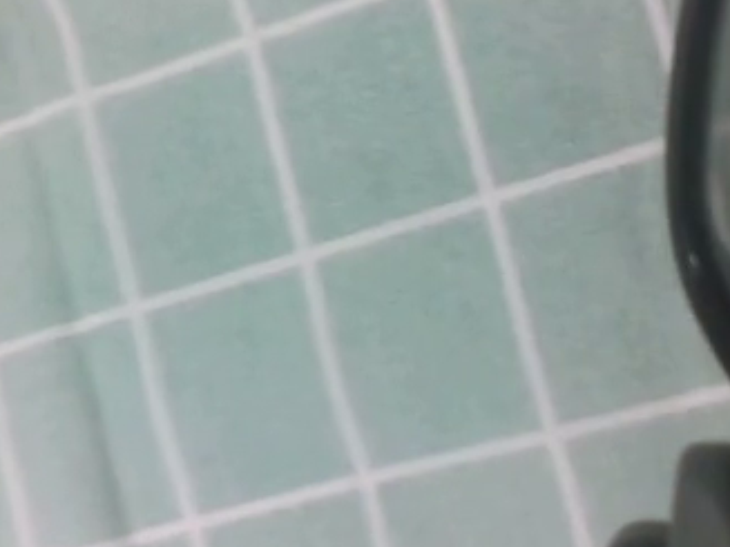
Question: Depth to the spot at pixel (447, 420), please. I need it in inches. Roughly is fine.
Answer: 10 in

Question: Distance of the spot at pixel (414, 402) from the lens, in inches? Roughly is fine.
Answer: 10 in

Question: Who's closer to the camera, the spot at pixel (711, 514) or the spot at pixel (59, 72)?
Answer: The spot at pixel (711, 514)

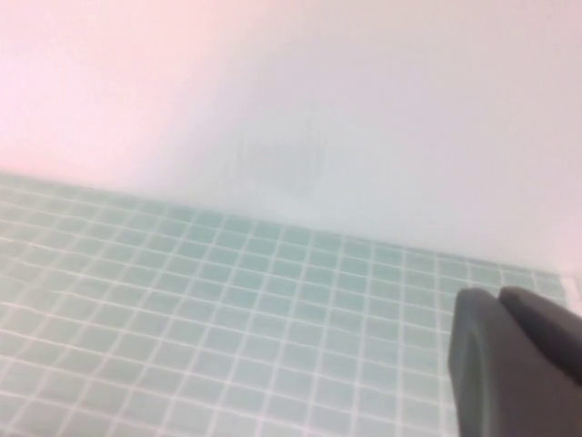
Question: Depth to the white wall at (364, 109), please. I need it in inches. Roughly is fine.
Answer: 29 in

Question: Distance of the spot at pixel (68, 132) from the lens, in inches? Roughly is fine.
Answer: 33 in

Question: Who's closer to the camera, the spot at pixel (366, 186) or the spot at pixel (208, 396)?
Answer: The spot at pixel (208, 396)

